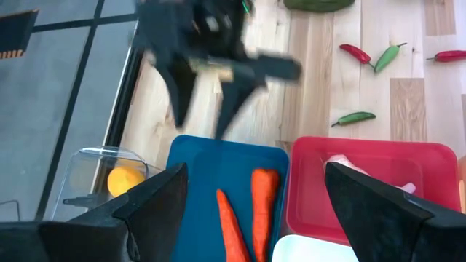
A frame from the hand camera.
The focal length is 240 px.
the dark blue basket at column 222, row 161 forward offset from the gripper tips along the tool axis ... 27.6 cm
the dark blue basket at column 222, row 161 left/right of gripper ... left
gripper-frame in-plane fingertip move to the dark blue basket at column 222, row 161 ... left by 3.4 cm / down by 13.1 cm
